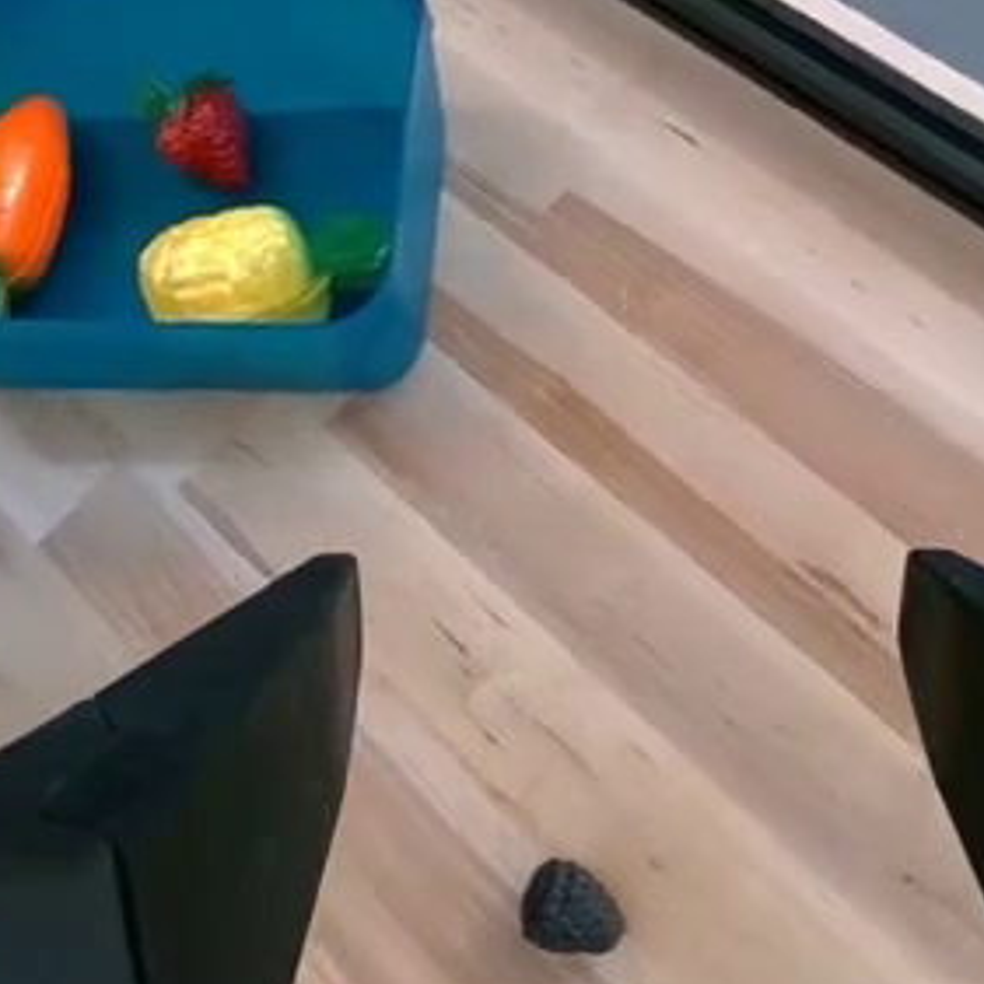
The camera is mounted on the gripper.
Measuring distance in pixels from the image's bottom edge, which of the blue tupperware or the carrot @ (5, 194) is farther?
the blue tupperware

In the camera's view, which way would the carrot need to slide to line up with the blue tupperware: right or left?
right

Splitting the picture with one vertical line so the small red strawberry @ (201, 120) and the carrot land on different sides, which side gets the carrot: left or right?
left

